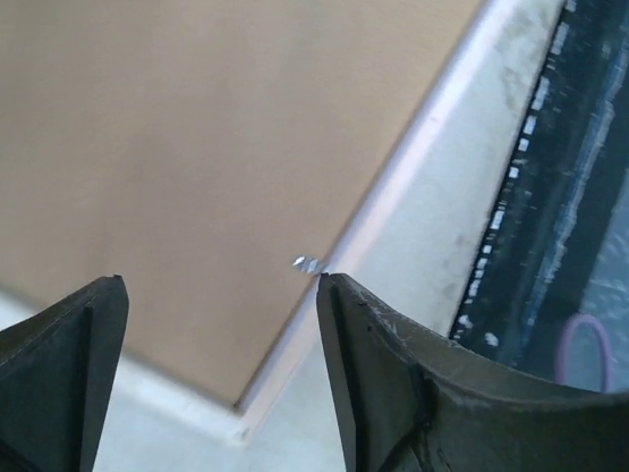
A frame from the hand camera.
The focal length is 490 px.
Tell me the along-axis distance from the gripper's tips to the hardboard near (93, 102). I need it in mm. 114 millimeters.
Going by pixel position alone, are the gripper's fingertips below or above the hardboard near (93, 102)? Below.
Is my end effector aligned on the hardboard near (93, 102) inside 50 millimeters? No.
